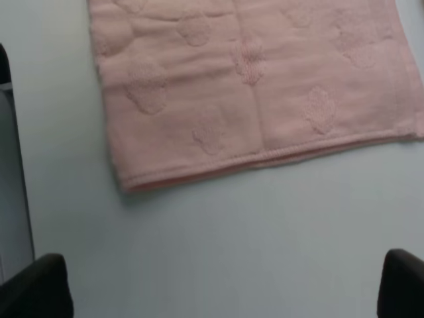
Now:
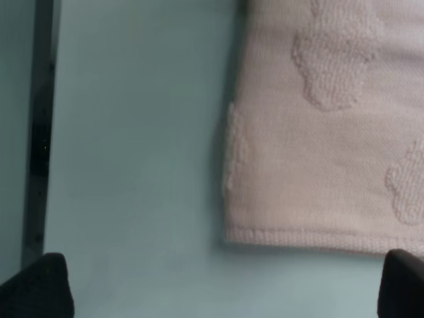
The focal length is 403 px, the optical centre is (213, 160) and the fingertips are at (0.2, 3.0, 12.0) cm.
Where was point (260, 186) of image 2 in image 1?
[128, 157]
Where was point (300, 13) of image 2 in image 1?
[122, 76]
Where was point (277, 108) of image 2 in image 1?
[127, 120]
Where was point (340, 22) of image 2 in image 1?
[142, 73]
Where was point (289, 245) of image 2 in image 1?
[152, 181]
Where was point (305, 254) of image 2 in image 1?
[171, 192]
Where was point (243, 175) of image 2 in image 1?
[118, 155]
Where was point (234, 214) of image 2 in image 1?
[120, 175]
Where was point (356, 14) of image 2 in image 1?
[149, 68]
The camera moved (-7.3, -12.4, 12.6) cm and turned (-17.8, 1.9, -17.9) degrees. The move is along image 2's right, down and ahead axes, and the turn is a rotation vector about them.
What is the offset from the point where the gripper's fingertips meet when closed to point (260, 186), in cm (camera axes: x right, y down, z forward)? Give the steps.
In image 1: (128, 157)
Lens distortion: small
With the camera's turn undone = (128, 157) rotated by (17.8, -1.9, 17.9) degrees = (134, -2)
Disparity in y = -2 - 186 = -188 px
Pixels from centre = -2 - 160 = -162 px
Depth = (focal length × move down - pixels from centre × move ahead) / disparity = (403 × (-12.4) - (-162) × 12.6) / (-188) = (-4997.2 - (-2041.2)) / (-188) = -2956 / (-188) = 15.7 cm
Right of the camera = (x - centre x) × depth / focal length = (260 - 213) × 15.7 / 403 = 1.8 cm
Down from the camera = (y - centre y) × depth / focal length = (186 - 160) × 15.7 / 403 = 1.0 cm
From the fingertips = (right, down, depth) - fingertips = (1.8, 1.0, 15.7) - (0.2, 3.0, 12.0) = (1.6, -2.0, 3.7) cm
Would the fingertips close on that exact spot? no
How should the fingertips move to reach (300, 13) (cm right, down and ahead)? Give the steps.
In image 1: (122, 76)
Lens distortion: small
With the camera's turn undone = (122, 76) rotated by (17.8, -1.9, 17.9) degrees = (151, -99)
Disparity in x = 151 - 300 = -149 px
Pixels from centre = 151 - 213 = -62 px
Depth = (focal length × move right - pixels from centre × move ahead) / disparity = (403 × (-7.3) - (-62) × 12.6) / (-149) = (-2941.9 - (-781.2)) / (-149) = -2160.7 / (-149) = 14.5 cm
Right of the camera = (x - centre x) × depth / focal length = (300 - 213) × 14.5 / 403 = 3.1 cm
Down from the camera = (y - centre y) × depth / focal length = (13 - 160) × 14.5 / 403 = -5.3 cm
From the fingertips = (right, down, depth) - fingertips = (3.1, -5.3, 14.5) - (0.2, 3.0, 12.0) = (2.9, -8.3, 2.5) cm
Would the fingertips close on that exact spot? no
